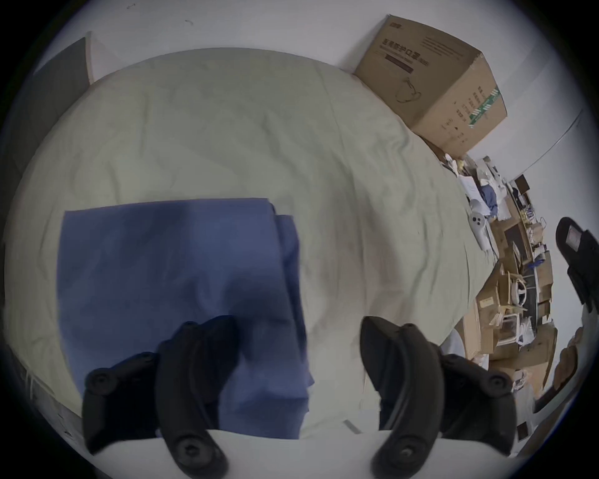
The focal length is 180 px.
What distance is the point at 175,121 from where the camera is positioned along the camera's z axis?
0.17 m

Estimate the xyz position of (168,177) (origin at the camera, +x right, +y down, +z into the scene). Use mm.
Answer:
(-136, -65, 144)

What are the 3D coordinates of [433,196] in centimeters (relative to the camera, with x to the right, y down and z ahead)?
(30.5, -10.1, 32.4)

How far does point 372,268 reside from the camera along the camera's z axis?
183 mm

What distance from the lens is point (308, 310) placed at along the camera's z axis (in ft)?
0.47

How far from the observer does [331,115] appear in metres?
0.30

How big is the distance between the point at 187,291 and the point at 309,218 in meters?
0.13

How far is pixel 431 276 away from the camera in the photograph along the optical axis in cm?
22.1

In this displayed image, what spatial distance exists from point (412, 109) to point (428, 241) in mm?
608

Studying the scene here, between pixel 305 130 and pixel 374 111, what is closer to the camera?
pixel 305 130

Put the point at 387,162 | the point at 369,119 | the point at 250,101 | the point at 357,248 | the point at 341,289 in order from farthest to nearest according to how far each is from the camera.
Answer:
1. the point at 369,119
2. the point at 387,162
3. the point at 250,101
4. the point at 357,248
5. the point at 341,289

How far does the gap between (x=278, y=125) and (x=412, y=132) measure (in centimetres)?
61.9

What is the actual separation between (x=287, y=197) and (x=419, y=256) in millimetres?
205

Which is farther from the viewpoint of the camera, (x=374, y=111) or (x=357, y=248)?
(x=374, y=111)

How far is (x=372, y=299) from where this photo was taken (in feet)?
0.55

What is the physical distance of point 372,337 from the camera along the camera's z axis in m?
0.09

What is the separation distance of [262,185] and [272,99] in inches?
8.61

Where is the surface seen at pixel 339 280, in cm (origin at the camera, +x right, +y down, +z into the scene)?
(3.8, 3.8, 16.4)

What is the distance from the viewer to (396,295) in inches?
7.14

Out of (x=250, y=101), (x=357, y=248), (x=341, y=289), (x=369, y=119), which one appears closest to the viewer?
(x=341, y=289)

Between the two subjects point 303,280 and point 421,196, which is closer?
point 303,280

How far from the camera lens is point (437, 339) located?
18.3 centimetres

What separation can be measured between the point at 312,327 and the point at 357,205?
0.15 meters
